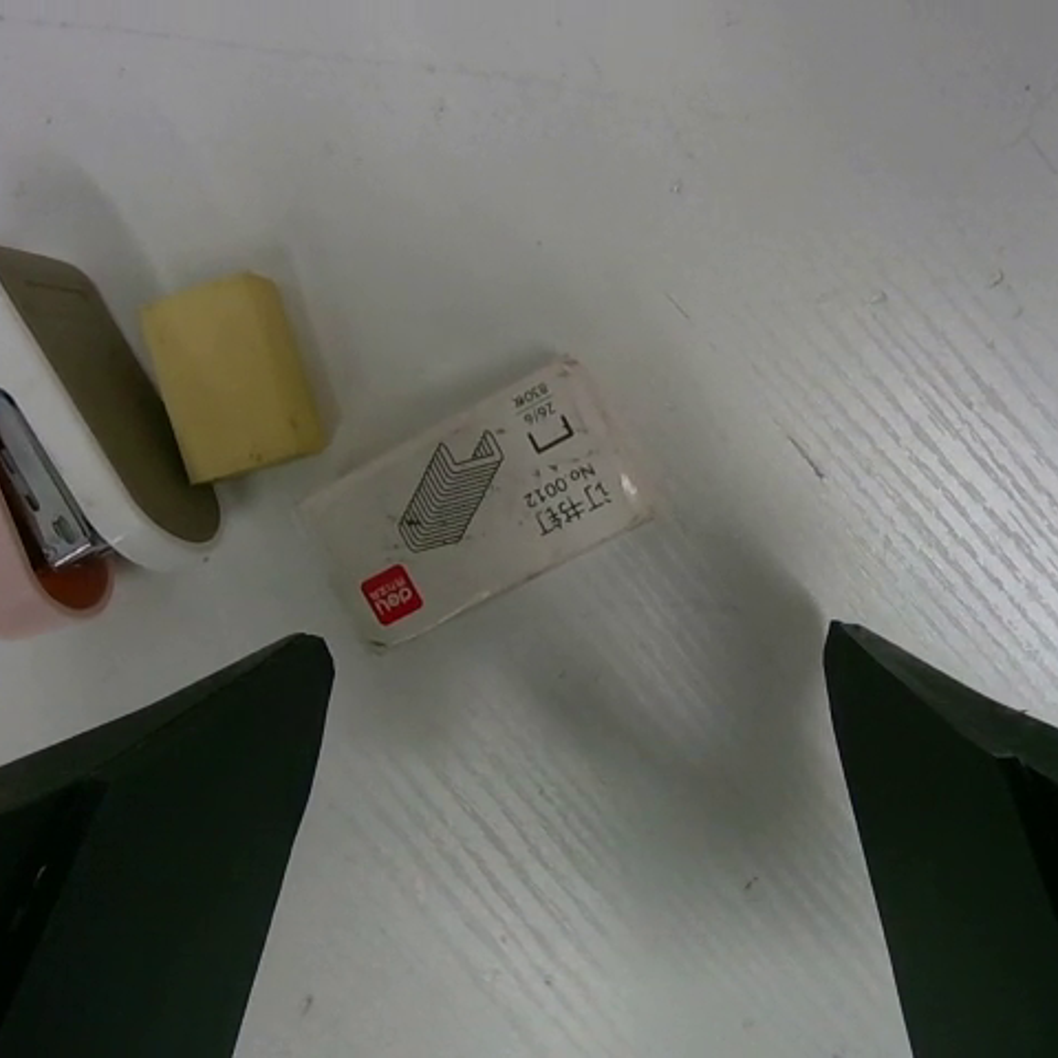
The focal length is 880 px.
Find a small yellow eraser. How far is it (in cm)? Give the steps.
Location: (228, 362)
Endpoints: (200, 284), (261, 466)
Size in pixels = sqrt((261 - 200)^2 + (466 - 284)^2) = 192 px
Actual size ≈ 3.2 cm
Depth = focal length * actual size / size in pixels = 880 * 3.2 / 192 = 14.7 cm
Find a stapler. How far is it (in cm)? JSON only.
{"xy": [40, 463], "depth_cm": 14.5}
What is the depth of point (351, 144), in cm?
15.3
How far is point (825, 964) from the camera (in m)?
0.17
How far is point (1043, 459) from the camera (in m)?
0.15
